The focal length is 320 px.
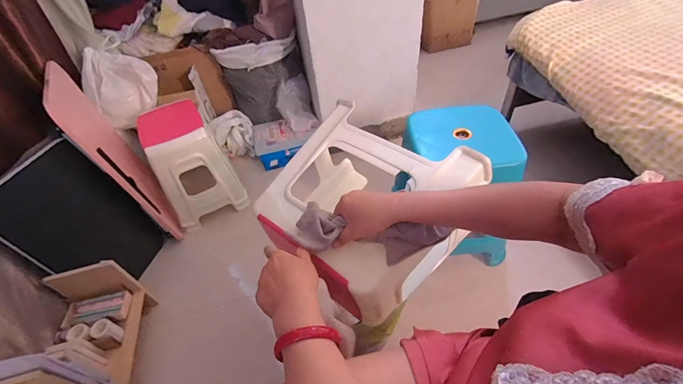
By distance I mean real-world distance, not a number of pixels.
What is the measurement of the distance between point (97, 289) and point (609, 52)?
5.254ft

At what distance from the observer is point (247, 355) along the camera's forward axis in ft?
3.376

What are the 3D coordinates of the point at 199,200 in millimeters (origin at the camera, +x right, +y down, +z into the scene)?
(-499, 29, 1127)

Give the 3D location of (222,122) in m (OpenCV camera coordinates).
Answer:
(-0.509, -0.295, 1.366)

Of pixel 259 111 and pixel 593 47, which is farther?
pixel 259 111

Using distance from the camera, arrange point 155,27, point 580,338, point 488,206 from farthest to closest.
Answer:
point 155,27 > point 488,206 > point 580,338

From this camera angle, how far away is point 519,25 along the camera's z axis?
1.070m

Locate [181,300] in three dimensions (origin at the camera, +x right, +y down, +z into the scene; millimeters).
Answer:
(-507, 343, 1016)

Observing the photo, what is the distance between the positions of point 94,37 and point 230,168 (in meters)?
0.696

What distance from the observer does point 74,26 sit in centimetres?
112.7

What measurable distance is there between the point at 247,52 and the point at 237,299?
911 mm

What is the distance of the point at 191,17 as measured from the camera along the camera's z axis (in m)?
1.280

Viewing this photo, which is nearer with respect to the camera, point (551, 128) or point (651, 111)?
point (651, 111)

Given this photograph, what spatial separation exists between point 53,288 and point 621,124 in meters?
1.535

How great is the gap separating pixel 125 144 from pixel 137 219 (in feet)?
0.942

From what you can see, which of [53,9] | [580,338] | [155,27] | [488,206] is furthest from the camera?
[155,27]

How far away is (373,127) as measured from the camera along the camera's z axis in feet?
4.506

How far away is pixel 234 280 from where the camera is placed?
1.120 metres

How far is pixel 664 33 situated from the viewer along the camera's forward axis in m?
0.929

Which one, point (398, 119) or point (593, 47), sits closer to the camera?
point (593, 47)

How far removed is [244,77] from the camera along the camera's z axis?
1.286 meters

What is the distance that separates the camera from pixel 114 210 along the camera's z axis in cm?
104.7

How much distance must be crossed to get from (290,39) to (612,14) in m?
1.091
